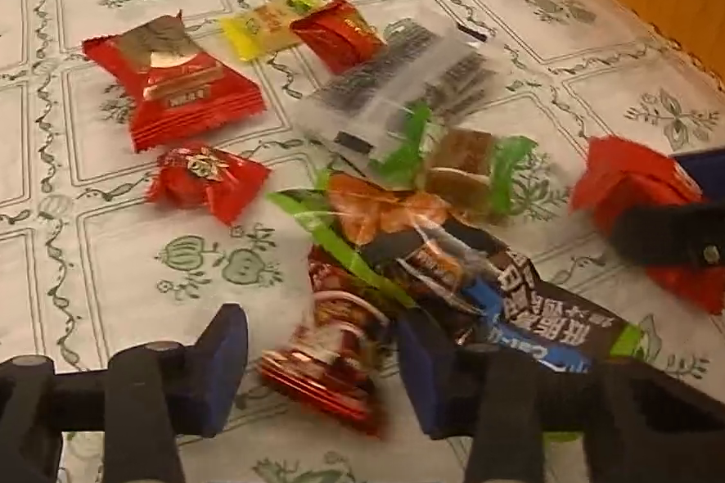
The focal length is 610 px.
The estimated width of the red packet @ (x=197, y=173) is 2 cm.
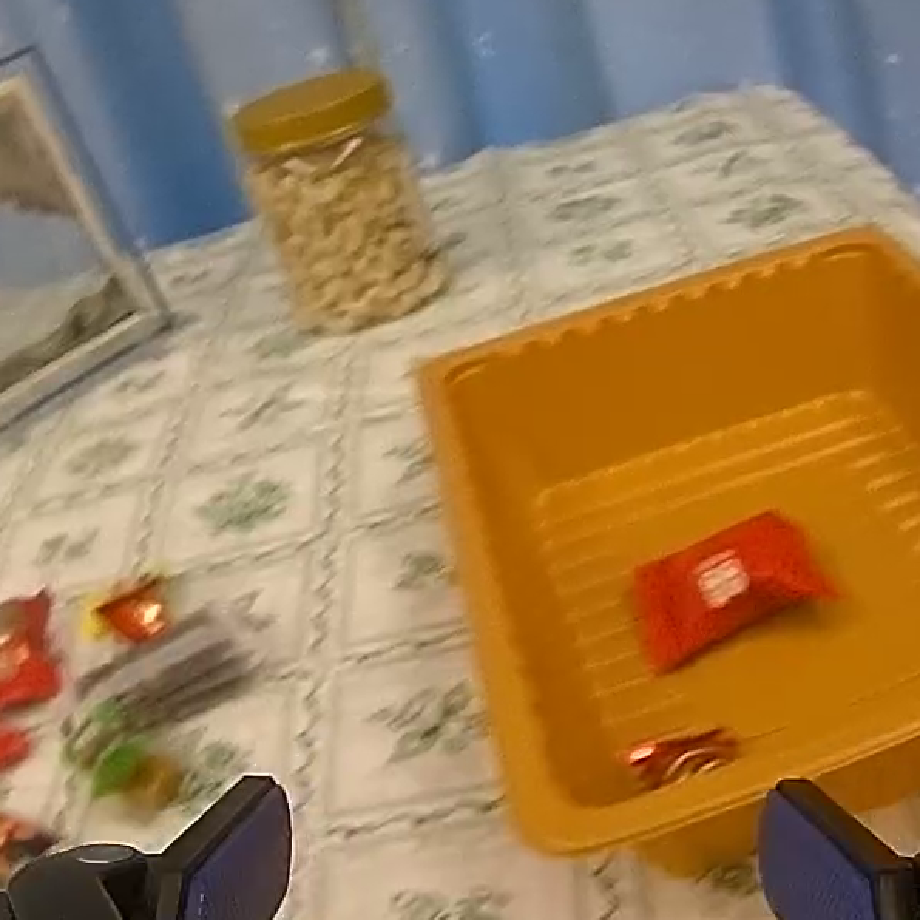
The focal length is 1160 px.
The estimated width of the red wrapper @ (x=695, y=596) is 3 cm.
